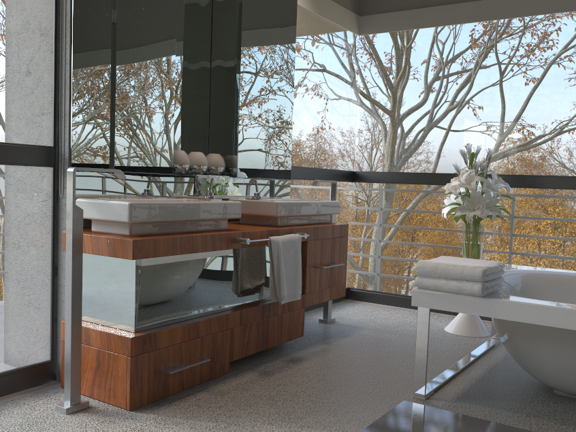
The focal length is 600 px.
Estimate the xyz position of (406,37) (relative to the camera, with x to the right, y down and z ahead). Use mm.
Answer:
(3117, -4676, 15895)

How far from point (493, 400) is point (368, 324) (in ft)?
4.85

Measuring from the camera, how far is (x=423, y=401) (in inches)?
107

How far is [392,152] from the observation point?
1717 cm

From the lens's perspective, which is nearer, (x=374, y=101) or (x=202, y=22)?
(x=202, y=22)

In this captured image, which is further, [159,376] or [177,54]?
[177,54]

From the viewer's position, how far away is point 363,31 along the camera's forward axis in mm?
4906

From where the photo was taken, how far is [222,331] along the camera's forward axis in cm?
294

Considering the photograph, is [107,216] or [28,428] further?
[107,216]

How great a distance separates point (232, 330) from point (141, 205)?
0.85m

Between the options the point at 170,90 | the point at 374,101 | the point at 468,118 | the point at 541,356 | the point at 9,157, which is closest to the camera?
the point at 9,157

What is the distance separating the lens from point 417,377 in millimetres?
2738

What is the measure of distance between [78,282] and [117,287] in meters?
0.18

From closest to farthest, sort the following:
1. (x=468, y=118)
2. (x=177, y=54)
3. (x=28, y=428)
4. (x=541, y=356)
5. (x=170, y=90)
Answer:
1. (x=28, y=428)
2. (x=541, y=356)
3. (x=170, y=90)
4. (x=177, y=54)
5. (x=468, y=118)

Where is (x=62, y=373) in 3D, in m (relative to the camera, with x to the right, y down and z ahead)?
(-1.01, 0.71, 2.70)

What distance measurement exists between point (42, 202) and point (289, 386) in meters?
4.46

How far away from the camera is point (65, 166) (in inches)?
107

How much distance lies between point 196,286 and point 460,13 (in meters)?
2.98

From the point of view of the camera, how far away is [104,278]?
8.61ft

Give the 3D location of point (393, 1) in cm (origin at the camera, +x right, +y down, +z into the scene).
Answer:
(83, -169, 477)

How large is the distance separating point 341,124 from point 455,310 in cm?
482

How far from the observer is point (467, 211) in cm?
389

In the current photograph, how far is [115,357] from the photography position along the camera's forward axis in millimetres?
2504
